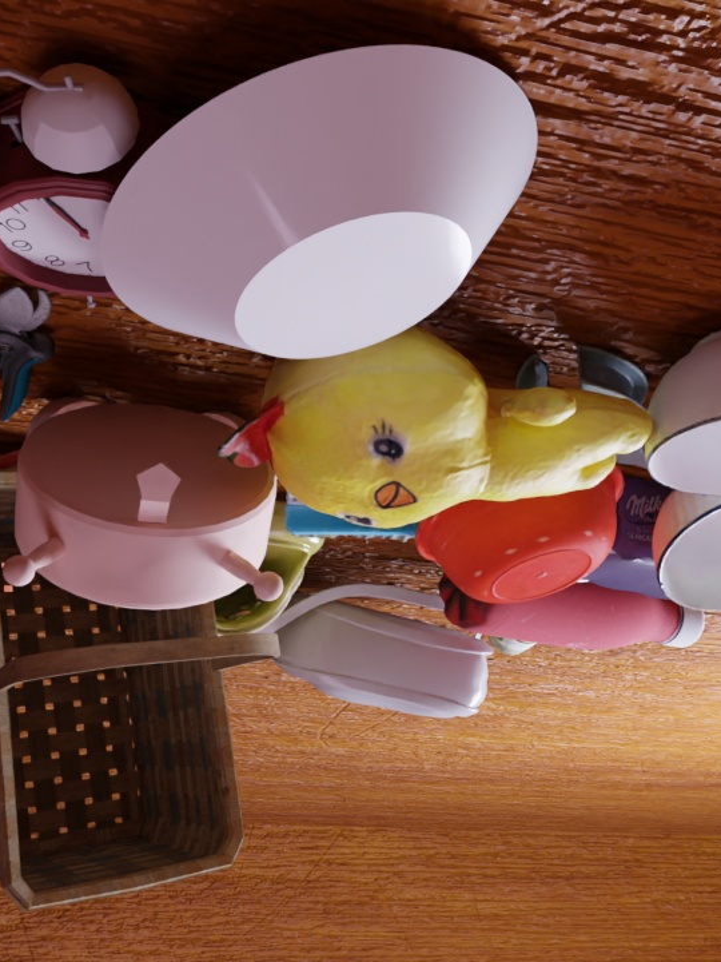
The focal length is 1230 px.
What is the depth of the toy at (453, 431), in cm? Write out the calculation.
Edges: (275, 365), (607, 478)
True size parallel to the image plane ≈ 17.3 cm
Size in the image = √((607 - 275)² + (478 - 365)²) = 351 px
Depth = focal length × true size / size in the image = 1230 × 17.3 / 351 = 60.6 cm
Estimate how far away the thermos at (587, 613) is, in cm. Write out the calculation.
Edges: (442, 610), (703, 618)
True size parallel to the image plane ≈ 20.2 cm
Size in the image = √((703 - 442)² + (618 - 610)²) = 261 px
Depth = focal length × true size / size in the image = 1230 × 20.2 / 261 = 95.2 cm
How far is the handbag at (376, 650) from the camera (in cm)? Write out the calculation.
Edges: (262, 629), (489, 674)
True size parallel to the image plane ≈ 19.2 cm
Size in the image = √((489 - 262)² + (674 - 629)²) = 231 px
Depth = focal length × true size / size in the image = 1230 × 19.2 / 231 = 102.2 cm
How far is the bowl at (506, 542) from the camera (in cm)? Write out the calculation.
Edges: (414, 540), (621, 490)
True size parallel to the image plane ≈ 12.6 cm
Size in the image = √((621 - 414)² + (540 - 490)²) = 213 px
Depth = focal length × true size / size in the image = 1230 × 12.6 / 213 = 72.8 cm
